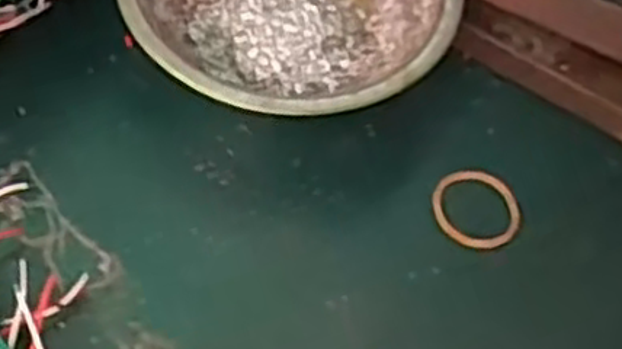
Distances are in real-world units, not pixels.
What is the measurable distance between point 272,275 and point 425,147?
8.4 cm

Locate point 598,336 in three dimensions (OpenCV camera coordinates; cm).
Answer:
(9.7, 5.5, 35.9)

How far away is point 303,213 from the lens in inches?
14.38

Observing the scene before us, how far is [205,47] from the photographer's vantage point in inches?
15.74

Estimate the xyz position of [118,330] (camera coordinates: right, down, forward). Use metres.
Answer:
(-0.063, 0.051, 0.325)

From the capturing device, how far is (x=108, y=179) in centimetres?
36.0

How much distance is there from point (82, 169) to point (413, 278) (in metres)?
0.12

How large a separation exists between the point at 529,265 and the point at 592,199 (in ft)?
0.12

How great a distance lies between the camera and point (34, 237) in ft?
1.11

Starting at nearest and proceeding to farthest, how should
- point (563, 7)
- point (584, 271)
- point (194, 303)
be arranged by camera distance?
1. point (194, 303)
2. point (584, 271)
3. point (563, 7)

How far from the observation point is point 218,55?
40.0 cm

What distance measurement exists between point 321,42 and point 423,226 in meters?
0.09

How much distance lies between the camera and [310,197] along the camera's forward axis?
370 mm

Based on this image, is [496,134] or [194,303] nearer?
[194,303]

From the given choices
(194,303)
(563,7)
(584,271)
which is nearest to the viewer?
(194,303)

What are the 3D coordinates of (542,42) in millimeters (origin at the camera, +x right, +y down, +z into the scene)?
(91, -52, 411)

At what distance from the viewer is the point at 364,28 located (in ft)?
1.36

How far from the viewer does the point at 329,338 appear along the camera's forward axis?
337 mm

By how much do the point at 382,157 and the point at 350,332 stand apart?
0.08 meters

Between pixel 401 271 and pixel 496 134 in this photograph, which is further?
pixel 496 134

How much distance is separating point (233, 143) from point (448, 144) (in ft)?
0.27

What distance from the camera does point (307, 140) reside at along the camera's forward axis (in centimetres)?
38.4
